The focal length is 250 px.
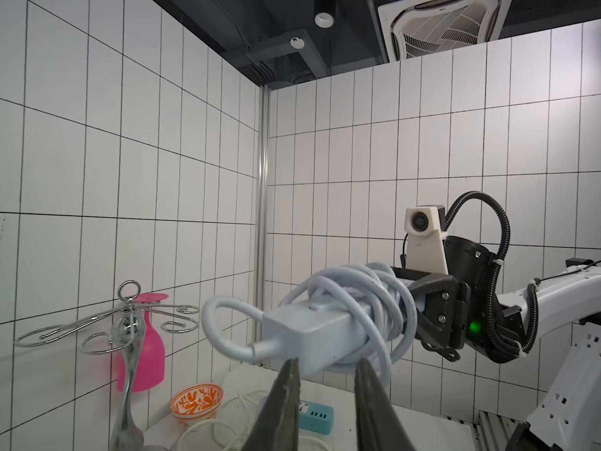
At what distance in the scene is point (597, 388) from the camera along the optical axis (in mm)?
333

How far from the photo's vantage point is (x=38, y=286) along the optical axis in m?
0.452

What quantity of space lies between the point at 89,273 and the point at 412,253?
570mm

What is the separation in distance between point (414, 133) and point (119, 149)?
2.309 feet

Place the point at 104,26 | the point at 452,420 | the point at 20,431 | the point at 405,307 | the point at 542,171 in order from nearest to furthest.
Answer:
the point at 405,307
the point at 20,431
the point at 104,26
the point at 542,171
the point at 452,420

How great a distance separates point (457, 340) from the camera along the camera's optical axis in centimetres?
24.0

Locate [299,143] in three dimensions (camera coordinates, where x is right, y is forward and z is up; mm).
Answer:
(3, 846, 257)

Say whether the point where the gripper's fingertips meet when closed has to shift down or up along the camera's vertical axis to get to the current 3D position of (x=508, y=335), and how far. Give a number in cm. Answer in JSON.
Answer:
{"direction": "down", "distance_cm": 8.3}

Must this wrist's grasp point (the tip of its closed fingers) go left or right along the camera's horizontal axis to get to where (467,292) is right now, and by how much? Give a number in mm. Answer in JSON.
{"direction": "right", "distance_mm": 165}

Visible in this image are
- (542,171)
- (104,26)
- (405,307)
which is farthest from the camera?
(542,171)

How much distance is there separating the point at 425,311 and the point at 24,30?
0.687m

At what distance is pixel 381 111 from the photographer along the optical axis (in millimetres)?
725

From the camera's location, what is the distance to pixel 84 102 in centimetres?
50.0

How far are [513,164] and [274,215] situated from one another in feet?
2.268

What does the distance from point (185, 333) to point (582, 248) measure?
97.7 cm

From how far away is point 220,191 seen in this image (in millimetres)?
770

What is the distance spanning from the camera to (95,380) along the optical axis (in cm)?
52.1

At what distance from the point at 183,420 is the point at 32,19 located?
2.406ft

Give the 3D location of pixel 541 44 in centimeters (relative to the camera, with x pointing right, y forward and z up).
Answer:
(57.4, 55.5, 40.4)

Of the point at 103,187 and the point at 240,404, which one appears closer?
the point at 103,187

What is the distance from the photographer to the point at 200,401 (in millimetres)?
626

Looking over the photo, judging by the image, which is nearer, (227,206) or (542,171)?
(542,171)

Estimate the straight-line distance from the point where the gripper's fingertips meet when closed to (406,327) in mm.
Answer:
133

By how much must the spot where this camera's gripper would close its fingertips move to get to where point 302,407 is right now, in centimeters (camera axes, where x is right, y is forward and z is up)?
(-0.1, 50.5, -35.2)

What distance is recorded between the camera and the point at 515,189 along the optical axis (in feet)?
1.904

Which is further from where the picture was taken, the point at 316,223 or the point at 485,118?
the point at 316,223

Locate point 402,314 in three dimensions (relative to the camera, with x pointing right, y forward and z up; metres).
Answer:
(0.081, 0.192, -0.065)
